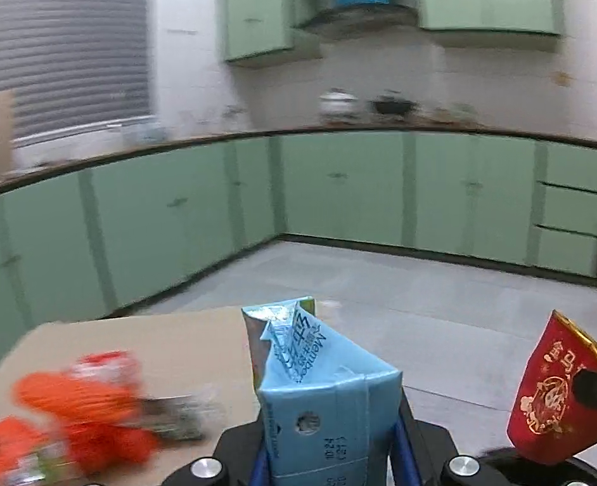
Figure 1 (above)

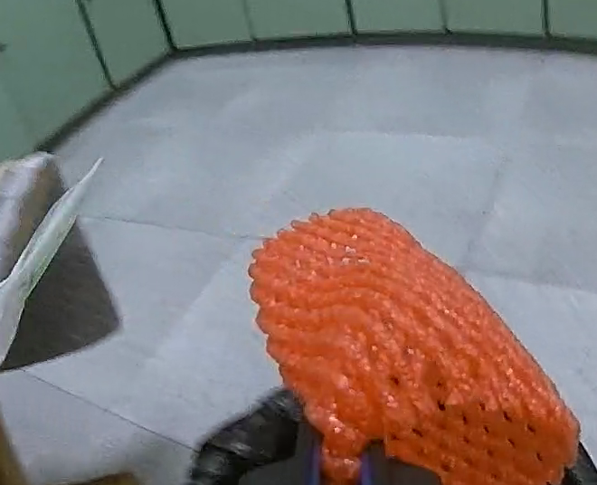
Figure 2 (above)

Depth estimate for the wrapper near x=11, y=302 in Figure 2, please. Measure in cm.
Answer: Close to 15.6 centimetres.
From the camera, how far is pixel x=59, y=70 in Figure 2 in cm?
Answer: Close to 193.7 centimetres.
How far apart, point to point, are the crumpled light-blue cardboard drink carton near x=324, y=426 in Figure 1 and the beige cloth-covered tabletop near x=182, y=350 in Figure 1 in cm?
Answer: Approximately 44.5 centimetres.
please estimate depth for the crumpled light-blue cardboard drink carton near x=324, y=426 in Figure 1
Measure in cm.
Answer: Close to 8.8 centimetres.
